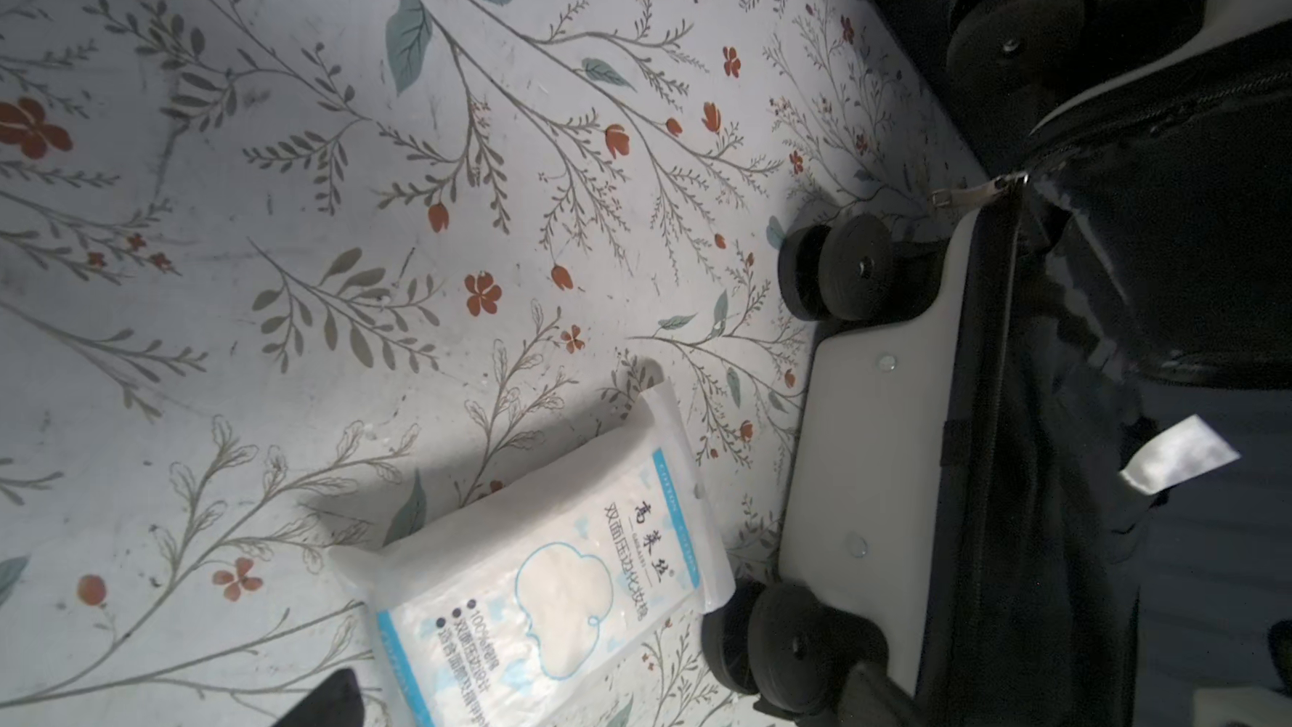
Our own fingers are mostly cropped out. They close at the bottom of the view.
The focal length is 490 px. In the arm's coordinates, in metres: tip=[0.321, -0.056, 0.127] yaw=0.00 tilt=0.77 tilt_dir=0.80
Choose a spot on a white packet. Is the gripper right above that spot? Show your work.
White packet: at (516, 598)
Where the gripper would land: (456, 591)
Offset right in the picture ≈ 0.022 m
Offset up in the picture ≈ -0.006 m
Picture right, in the arm's axes = (cos(yaw), sin(yaw)) = (cos(0.00), sin(0.00)) = (1.000, 0.000)
Picture up, in the arm's axes = (-sin(yaw), cos(yaw)) = (0.000, 1.000)
Move = offset right × picture right + offset up × picture up = 0.022 × (1.000, 0.000) + (-0.006) × (0.000, 1.000) = (0.022, -0.006) m
Target = tip + move = (0.321, -0.056) + (0.022, -0.006) = (0.343, -0.062) m
Length of the move = √(0.022² + (-0.006)²) = 0.023 m
Lined up (within 0.02 m)? 0.023 ≥ 0.02, so no
